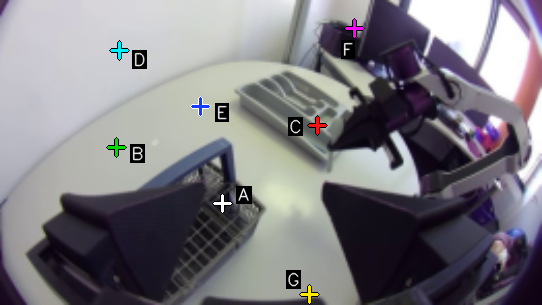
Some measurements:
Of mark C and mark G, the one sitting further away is mark C.
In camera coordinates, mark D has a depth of 447mm.
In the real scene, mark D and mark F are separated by 1401mm, point to point.
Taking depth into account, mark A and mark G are 241mm apart.
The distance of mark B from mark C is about 576mm.
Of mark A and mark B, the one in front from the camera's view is mark A.
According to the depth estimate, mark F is 1109mm from the camera.
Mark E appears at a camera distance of 588mm.
